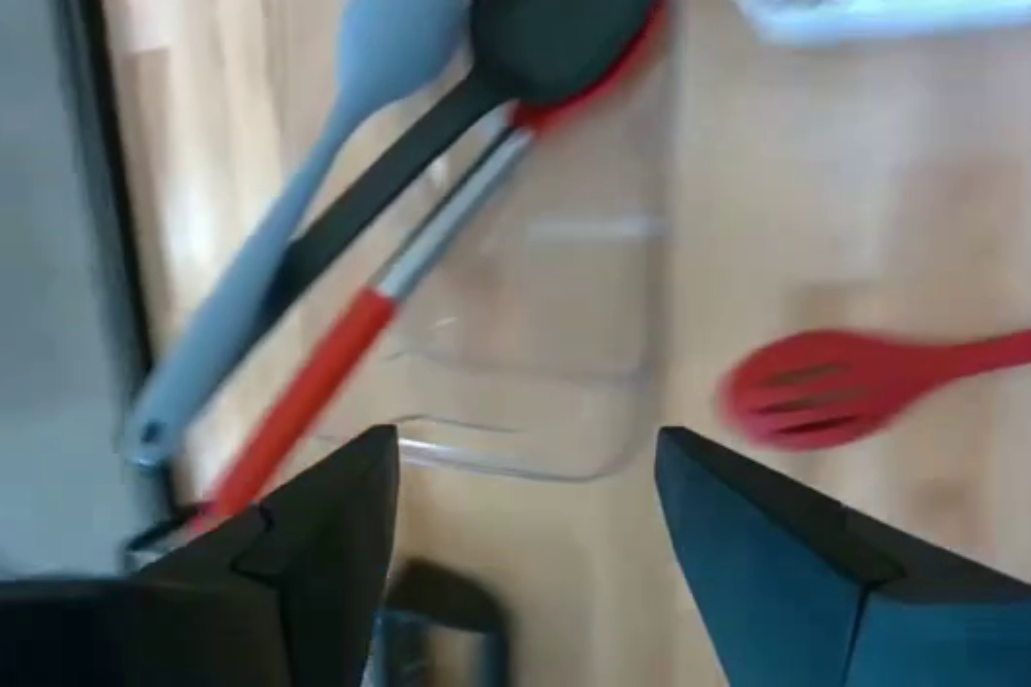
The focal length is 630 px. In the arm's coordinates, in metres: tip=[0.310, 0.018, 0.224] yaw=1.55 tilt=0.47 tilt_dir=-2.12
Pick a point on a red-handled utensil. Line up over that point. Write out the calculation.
Red-handled utensil: at (321, 384)
Where the gripper would land: (675, 331)
Offset right in the picture ≈ -0.129 m
Offset up in the picture ≈ -0.017 m
Picture right, in the arm's axes = (cos(yaw), sin(yaw)) = (cos(1.55), sin(1.55)) = (0.021, 1.000)
Picture up, in the arm's axes = (-sin(yaw), cos(yaw)) = (-1.000, 0.021)
Move = offset right × picture right + offset up × picture up = -0.129 × (0.021, 1.000) + (-0.017) × (-1.000, 0.021) = (0.014, -0.129) m
Goal = tip + move = (0.310, 0.018) + (0.014, -0.129) = (0.324, -0.111) m
Distance to move = √(0.014² + (-0.129)²) = 0.130 m
Lined up before the move (within 0.02 m)? 0.130 ≥ 0.02, so no
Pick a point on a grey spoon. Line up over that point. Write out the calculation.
Grey spoon: at (364, 65)
Where the gripper would land: (675, 331)
Offset right in the picture ≈ -0.132 m
Offset up in the picture ≈ 0.123 m
Picture right, in the arm's axes = (cos(yaw), sin(yaw)) = (cos(1.55), sin(1.55)) = (0.021, 1.000)
Picture up, in the arm's axes = (-sin(yaw), cos(yaw)) = (-1.000, 0.021)
Move = offset right × picture right + offset up × picture up = -0.132 × (0.021, 1.000) + 0.123 × (-1.000, 0.021) = (-0.126, -0.129) m
Goal = tip + move = (0.310, 0.018) + (-0.126, -0.129) = (0.184, -0.111) m
Distance to move = √((-0.126)² + (-0.129)²) = 0.180 m
Lined up before the move (within 0.02 m)? 0.180 ≥ 0.02, so no
